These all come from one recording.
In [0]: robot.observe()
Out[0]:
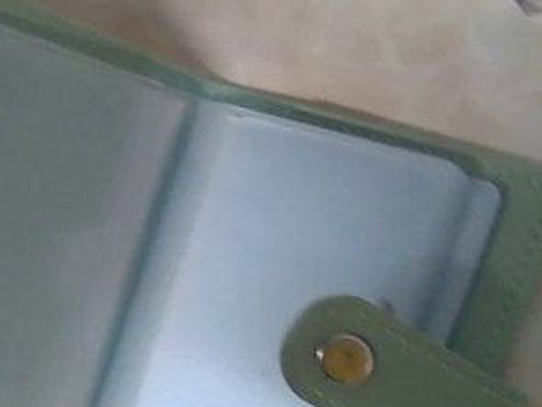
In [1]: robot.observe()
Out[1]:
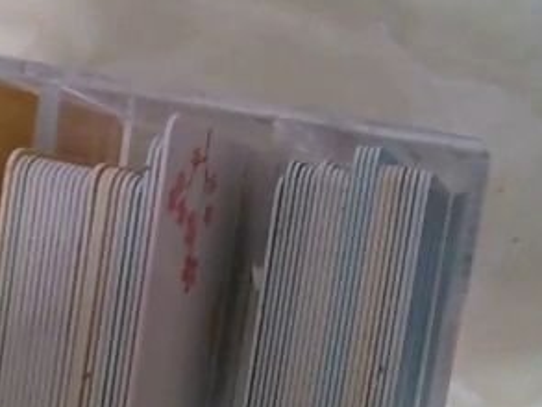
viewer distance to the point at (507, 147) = 16.7 centimetres
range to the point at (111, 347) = 8.5 centimetres
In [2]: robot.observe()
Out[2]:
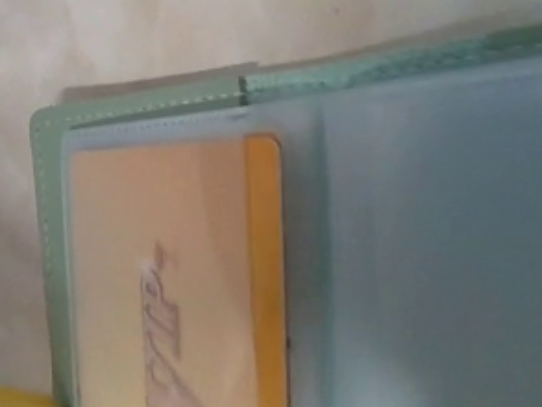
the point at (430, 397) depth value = 10.7 centimetres
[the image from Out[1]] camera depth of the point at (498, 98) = 16.6 centimetres
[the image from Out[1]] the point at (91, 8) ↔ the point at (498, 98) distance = 8.9 centimetres
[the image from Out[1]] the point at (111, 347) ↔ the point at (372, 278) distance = 3.9 centimetres
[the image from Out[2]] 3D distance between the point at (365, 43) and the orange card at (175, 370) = 6.6 centimetres
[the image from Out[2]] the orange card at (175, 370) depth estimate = 13.4 centimetres
